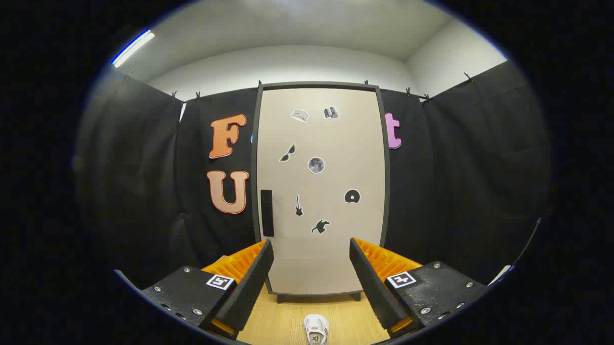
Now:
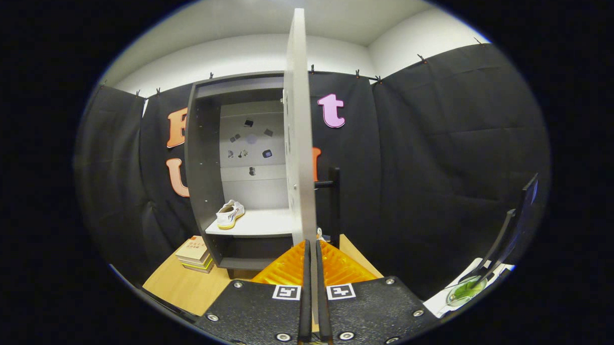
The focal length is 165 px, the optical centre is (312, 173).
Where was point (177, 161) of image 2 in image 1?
[221, 174]
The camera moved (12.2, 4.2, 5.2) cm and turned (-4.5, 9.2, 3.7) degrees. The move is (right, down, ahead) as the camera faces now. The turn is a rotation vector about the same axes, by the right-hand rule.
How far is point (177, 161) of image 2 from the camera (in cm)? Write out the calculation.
Match in image 1: (221, 174)
Lens distortion: too large to triangulate
Depth: about 78.6 cm
